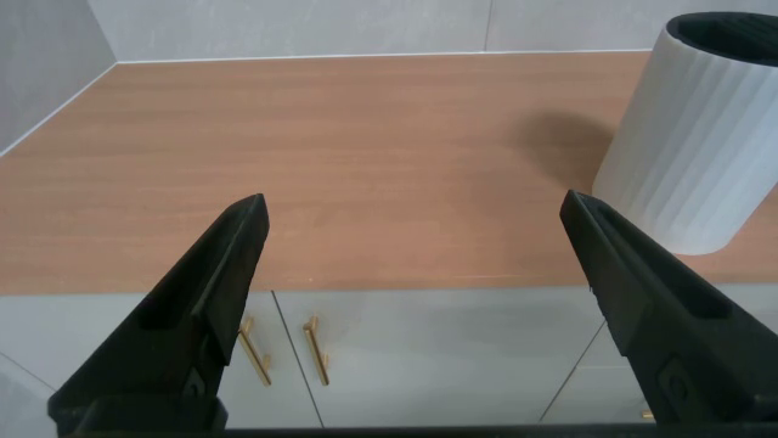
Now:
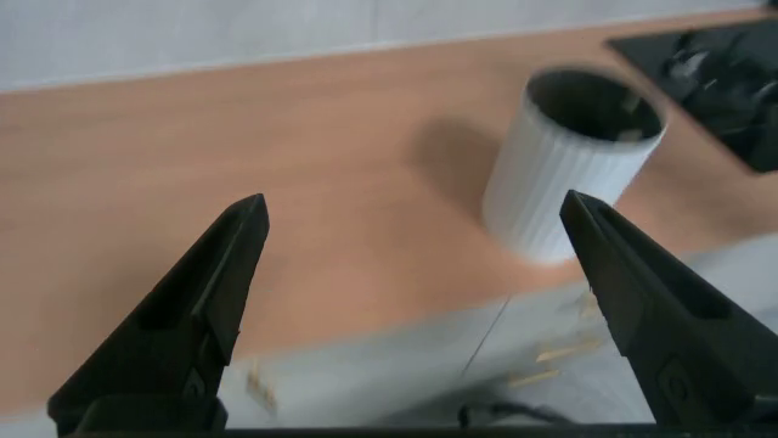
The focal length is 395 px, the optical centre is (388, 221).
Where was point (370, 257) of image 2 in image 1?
[459, 214]
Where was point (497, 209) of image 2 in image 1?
[614, 178]
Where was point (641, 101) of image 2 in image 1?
out of view
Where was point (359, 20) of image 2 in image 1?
[473, 26]
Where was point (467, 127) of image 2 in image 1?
[578, 120]
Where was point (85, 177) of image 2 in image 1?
[204, 122]
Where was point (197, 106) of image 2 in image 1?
[311, 83]
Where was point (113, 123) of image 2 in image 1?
[237, 89]
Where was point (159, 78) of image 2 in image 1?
[283, 63]
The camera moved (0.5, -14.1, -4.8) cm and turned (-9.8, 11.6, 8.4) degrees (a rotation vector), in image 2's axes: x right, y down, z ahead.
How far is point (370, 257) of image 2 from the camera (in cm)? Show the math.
In image 1: (459, 214)
Lens distortion: small
With the camera's turn undone = (459, 214) rotated by (9.8, -11.6, -8.4) degrees = (372, 142)
Parallax in y = 142 - 257 = -115 px
Pixels from centre = 142 - 221 = -79 px
Depth = (focal length × move down - pixels from centre × move ahead) / parallax = (395 × (-14.1) - (-79) × (-4.8)) / (-115) = (-5569.5 - 379.2) / (-115) = -5948.7 / (-115) = 51.7 cm
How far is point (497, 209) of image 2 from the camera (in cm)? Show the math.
In image 1: (614, 178)
Lens distortion: small
With the camera's turn undone = (614, 178) rotated by (9.8, -11.6, -8.4) degrees = (511, 89)
Parallax in y = 89 - 209 = -120 px
Pixels from centre = 89 - 221 = -132 px
Depth = (focal length × move down - pixels from centre × move ahead) / parallax = (395 × (-14.1) - (-132) × (-4.8)) / (-120) = (-5569.5 - 633.6) / (-120) = -6203.1 / (-120) = 51.7 cm
